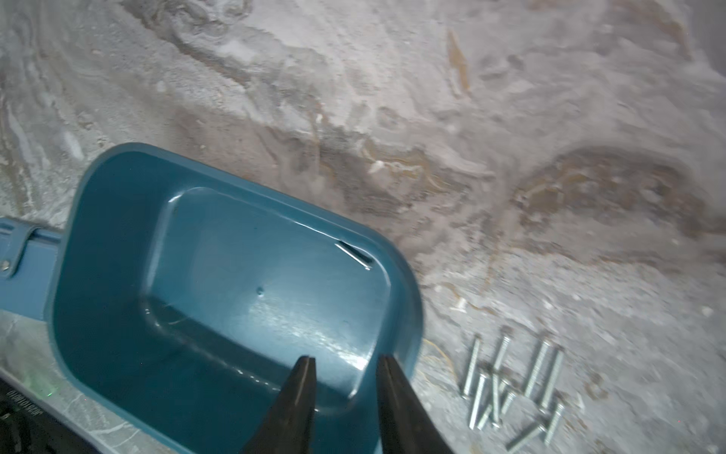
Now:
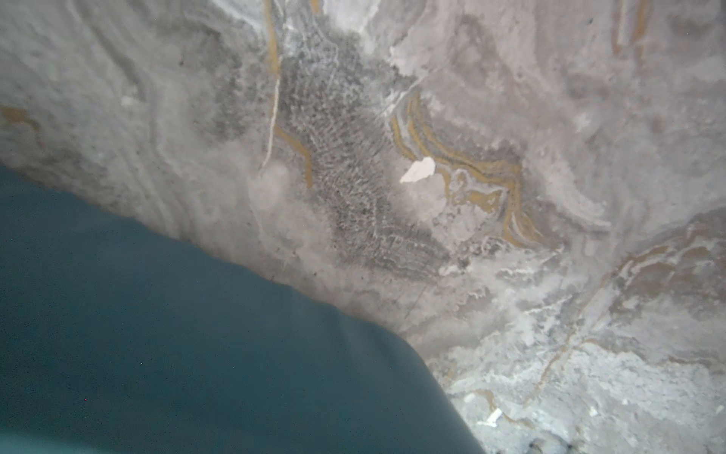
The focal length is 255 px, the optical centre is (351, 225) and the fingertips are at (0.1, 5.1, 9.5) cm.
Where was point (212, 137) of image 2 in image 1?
[298, 171]
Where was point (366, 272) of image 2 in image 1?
[362, 215]
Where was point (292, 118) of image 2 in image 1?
[323, 158]
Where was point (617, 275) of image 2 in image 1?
[515, 201]
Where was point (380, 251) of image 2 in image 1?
[366, 205]
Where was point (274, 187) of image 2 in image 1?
[320, 185]
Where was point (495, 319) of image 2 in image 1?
[438, 235]
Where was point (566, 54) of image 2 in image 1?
[431, 105]
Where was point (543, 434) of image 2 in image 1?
[509, 322]
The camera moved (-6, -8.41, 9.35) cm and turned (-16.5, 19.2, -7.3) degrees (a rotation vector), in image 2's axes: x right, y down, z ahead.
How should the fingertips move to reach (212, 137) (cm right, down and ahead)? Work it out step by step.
Match in image 1: (298, 171)
Lens distortion: small, but non-square pixels can throw off triangulation
Depth by eye ≈ 7.6 cm
Right of the camera = (x − centre x) × depth / focal length = (212 − 351) × 7.6 / 255 = -4.1 cm
Down from the camera = (y − centre y) × depth / focal length = (137 − 225) × 7.6 / 255 = -2.6 cm
Offset = (right, down, depth) − fingertips = (-4.1, -2.6, 7.6) − (0.1, 5.1, 9.5) = (-4.2, -7.7, -1.9) cm
Is that point where the fingertips would close? no
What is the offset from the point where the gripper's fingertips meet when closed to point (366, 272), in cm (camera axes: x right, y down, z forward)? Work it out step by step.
Match in image 1: (362, 215)
Lens distortion: small
Corrected for the turn = (362, 215) rotated by (16.5, -19.2, 7.3) degrees = (279, 132)
Parallax in y = 132 − 272 = -140 px
Pixels from centre = 132 − 225 = -93 px
Depth = (focal length × move down − pixels from centre × move ahead) / parallax = (255 × (-8.41) − (-93) × 9.35) / (-140) = (-2144.55 − (-869.55)) / (-140) = -1275 / (-140) = 9.1 cm
Right of the camera = (x − centre x) × depth / focal length = (366 − 351) × 9.1 / 255 = 0.5 cm
Down from the camera = (y − centre y) × depth / focal length = (272 − 225) × 9.1 / 255 = 1.7 cm
Offset = (right, down, depth) − fingertips = (0.5, 1.7, 9.1) − (0.1, 5.1, 9.5) = (0.4, -3.4, -0.4) cm
Is that point where the fingertips would close? no
